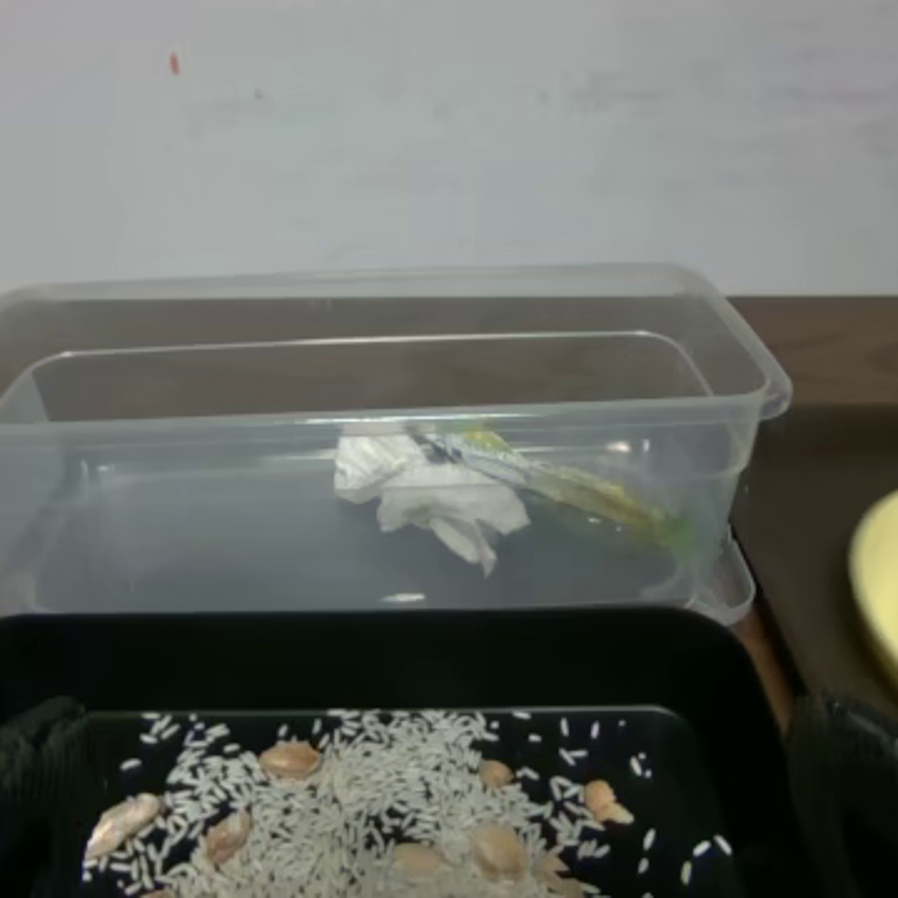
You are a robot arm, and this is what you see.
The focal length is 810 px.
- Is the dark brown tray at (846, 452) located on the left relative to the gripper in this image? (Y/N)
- N
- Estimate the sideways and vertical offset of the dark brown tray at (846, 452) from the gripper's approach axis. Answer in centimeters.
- right: 21.0 cm; down: 11.2 cm
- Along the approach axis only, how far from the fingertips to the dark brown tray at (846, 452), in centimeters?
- 30.4 cm
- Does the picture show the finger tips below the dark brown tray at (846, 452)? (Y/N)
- Y
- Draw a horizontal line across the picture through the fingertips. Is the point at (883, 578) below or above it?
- above
